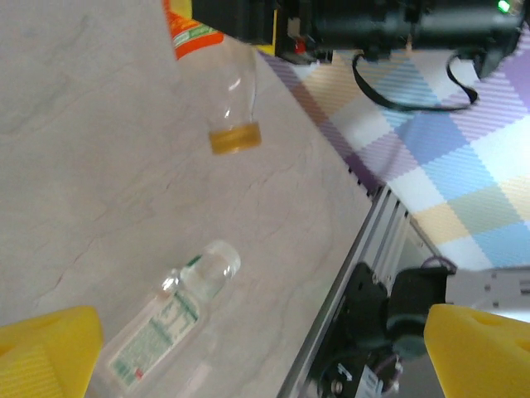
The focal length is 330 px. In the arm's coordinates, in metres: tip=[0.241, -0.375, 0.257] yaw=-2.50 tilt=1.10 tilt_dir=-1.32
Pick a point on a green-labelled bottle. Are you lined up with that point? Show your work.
Green-labelled bottle: at (162, 332)
Going straight down, the gripper lands at: (105, 356)
Offset right in the picture ≈ 0.037 m
Offset up in the picture ≈ 0.019 m
Picture right, in the arm's axes = (cos(yaw), sin(yaw)) = (cos(-2.50), sin(-2.50)) = (-0.801, -0.598)
Picture up, in the arm's axes = (-sin(yaw), cos(yaw)) = (0.598, -0.801)
Move = offset right * picture right + offset up * picture up = 0.037 * (-0.801, -0.598) + 0.019 * (0.598, -0.801) = (-0.018, -0.037) m
Target = tip + move = (0.241, -0.375) + (-0.018, -0.037) = (0.223, -0.412) m
Distance to move = sqrt((-0.018)^2 + (-0.037)^2) = 0.041 m
Lined up (within 0.02 m)? 0.041 >= 0.02, so no
